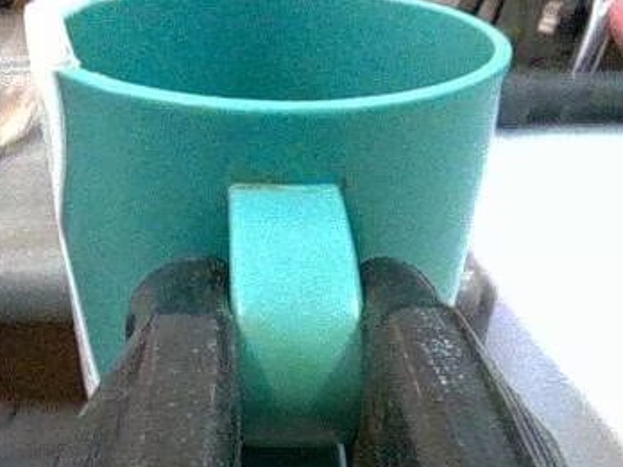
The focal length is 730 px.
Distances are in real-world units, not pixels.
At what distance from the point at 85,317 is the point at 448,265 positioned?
6.4 centimetres

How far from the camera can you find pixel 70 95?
9.9 centimetres

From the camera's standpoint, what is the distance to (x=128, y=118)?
93 mm

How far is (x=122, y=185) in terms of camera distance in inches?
3.92

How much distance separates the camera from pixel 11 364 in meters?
0.30

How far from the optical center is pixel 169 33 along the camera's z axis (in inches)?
6.13

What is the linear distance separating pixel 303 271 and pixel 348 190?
0.058 feet

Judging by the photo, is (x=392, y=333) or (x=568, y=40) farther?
(x=568, y=40)

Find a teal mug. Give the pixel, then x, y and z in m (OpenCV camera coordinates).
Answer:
[283,144], at (-0.004, -0.011, 0.091)

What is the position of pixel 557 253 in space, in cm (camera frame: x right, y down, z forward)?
(12.0, 1.0, 37.2)

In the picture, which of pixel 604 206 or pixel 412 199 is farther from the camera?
pixel 604 206

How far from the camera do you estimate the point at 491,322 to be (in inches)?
12.54

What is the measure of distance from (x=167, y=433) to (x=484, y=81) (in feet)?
0.23

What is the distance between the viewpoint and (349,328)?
0.08 meters

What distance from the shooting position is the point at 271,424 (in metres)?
0.08

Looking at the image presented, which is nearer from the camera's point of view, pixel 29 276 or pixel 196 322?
pixel 196 322

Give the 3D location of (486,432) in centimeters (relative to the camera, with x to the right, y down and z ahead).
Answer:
(1.5, 1.7, 6.2)

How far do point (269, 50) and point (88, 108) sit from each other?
73mm
